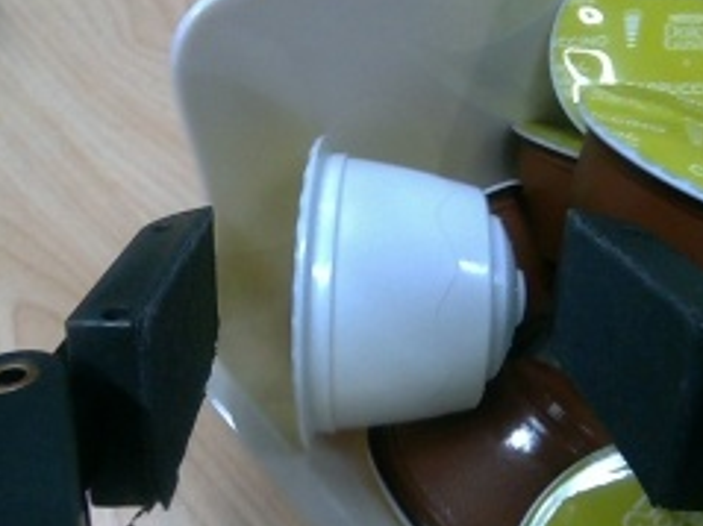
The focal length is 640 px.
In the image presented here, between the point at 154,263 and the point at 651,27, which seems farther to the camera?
the point at 651,27

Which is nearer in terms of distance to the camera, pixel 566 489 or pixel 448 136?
pixel 566 489

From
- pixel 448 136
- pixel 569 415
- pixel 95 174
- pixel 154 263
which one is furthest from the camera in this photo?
pixel 95 174

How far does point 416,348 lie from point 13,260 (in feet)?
0.536

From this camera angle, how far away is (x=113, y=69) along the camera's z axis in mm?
248

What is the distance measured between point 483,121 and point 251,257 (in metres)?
0.075

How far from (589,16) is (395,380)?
4.15 inches

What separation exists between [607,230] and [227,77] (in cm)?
5.9

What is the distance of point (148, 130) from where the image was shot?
0.748ft

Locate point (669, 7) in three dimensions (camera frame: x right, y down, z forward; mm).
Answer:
(70, -57, 142)

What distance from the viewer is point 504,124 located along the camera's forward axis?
0.162 m

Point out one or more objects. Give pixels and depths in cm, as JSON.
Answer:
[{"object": "white capsule", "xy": [392, 295], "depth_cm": 8.3}, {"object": "box wall", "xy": [333, 39], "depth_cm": 10.7}]

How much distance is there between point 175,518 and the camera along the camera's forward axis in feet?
0.511

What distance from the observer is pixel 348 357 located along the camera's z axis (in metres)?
0.083

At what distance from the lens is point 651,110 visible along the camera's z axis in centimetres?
10.4

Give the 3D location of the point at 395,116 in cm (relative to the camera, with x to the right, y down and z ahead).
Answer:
(0.9, -3.1, 13.2)

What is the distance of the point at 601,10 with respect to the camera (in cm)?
14.5

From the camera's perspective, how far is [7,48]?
259mm
